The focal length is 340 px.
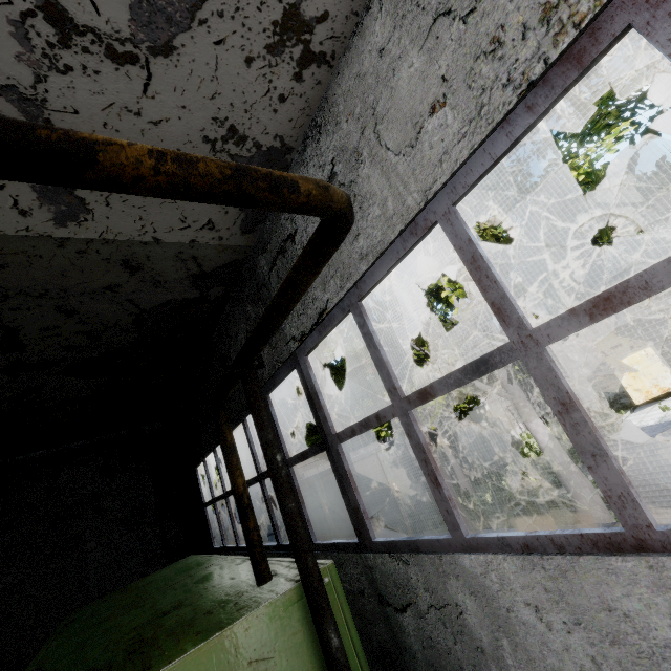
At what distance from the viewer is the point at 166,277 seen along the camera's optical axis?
4973 mm

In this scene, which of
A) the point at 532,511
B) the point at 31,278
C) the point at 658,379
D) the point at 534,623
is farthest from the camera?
the point at 658,379

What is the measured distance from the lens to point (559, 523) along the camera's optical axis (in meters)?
9.06

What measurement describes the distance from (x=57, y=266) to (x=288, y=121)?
3.26 metres

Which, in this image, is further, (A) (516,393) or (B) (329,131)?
(A) (516,393)

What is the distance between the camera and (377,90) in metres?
2.83

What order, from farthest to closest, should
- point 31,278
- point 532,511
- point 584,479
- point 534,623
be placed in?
1. point 532,511
2. point 584,479
3. point 31,278
4. point 534,623

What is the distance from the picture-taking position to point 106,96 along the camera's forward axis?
2740 millimetres

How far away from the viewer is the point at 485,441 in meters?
18.9

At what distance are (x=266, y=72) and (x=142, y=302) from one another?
380 cm

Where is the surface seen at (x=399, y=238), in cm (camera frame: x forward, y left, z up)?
(287, -55, 83)

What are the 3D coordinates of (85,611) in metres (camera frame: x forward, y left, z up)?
(5.07, 3.78, -4.17)

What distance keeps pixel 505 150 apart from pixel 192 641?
11.7ft

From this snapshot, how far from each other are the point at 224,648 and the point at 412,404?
6.77ft

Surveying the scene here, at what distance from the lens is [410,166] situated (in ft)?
8.70

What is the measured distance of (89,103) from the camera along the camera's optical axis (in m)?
2.74

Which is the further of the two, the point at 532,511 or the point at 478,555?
the point at 532,511

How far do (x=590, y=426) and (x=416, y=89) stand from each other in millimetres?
2591

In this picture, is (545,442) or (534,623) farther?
(545,442)

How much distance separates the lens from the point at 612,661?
6.33ft

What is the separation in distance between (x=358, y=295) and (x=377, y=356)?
66cm

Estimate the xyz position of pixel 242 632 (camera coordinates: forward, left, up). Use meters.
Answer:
(2.02, 0.56, -1.79)

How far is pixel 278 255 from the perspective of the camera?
4.52 metres
